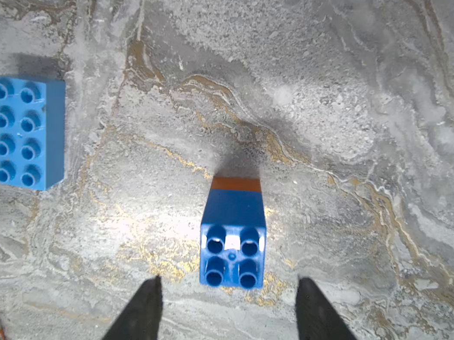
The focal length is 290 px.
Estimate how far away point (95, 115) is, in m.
0.19
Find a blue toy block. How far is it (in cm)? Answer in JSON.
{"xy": [28, 98], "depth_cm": 17.0}
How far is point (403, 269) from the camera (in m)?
0.20
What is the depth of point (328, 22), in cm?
17.3
